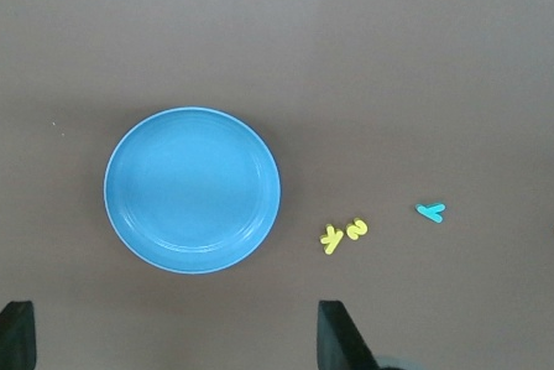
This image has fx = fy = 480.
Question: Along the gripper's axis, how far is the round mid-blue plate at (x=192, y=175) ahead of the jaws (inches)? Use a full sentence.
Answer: The forward offset of the round mid-blue plate at (x=192, y=175) from the gripper's fingertips along the tool axis is 15.3 in.

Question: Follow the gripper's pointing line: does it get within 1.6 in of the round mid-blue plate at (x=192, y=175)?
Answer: Yep

